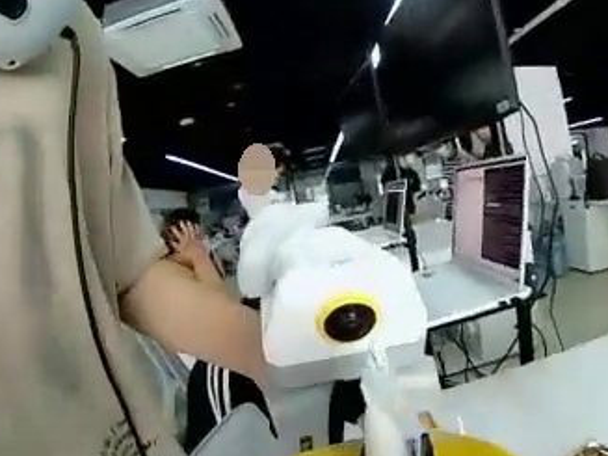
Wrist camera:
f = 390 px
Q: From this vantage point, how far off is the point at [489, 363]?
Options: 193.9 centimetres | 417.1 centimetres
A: 193.9 centimetres
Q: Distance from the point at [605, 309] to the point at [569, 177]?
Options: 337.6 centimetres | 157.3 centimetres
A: 157.3 centimetres
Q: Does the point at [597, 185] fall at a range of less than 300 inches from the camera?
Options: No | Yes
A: Yes
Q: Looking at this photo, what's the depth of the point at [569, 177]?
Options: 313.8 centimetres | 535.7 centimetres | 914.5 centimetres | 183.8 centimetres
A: 313.8 centimetres
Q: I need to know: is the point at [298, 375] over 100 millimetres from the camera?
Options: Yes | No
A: Yes
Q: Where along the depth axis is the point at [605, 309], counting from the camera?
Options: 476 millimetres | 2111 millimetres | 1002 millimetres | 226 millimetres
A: 2111 millimetres
